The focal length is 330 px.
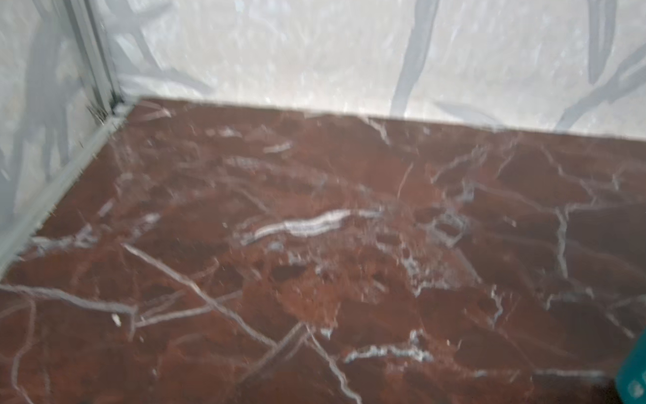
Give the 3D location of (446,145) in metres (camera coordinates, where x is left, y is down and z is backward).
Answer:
(-0.129, -0.054, -0.401)

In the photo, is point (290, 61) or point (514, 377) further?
point (290, 61)

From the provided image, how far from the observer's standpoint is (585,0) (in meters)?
0.412

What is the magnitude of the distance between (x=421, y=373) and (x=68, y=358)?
214 millimetres

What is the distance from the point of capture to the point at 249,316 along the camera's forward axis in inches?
8.35

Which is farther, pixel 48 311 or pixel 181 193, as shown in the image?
pixel 181 193

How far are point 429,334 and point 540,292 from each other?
98 mm

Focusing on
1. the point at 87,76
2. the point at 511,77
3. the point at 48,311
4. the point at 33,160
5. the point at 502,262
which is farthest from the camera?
the point at 511,77

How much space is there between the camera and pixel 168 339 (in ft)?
0.626

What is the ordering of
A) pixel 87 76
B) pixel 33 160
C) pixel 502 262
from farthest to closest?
pixel 87 76
pixel 33 160
pixel 502 262

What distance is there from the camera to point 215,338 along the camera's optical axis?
0.197m

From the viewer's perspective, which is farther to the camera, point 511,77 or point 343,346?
point 511,77

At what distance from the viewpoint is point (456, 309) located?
0.245 metres

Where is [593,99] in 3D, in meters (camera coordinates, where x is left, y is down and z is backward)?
(-0.313, -0.110, -0.474)

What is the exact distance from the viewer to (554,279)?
0.919ft

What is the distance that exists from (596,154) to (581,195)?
0.088 metres

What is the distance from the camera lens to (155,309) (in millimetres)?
203

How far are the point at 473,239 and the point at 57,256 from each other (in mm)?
331

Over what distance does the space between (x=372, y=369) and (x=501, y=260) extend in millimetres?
145

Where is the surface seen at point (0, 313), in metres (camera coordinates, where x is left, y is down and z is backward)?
(0.211, 0.068, -0.179)

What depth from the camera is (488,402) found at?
0.662 ft

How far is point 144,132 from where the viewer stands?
348 mm

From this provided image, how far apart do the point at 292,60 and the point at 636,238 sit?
368 millimetres
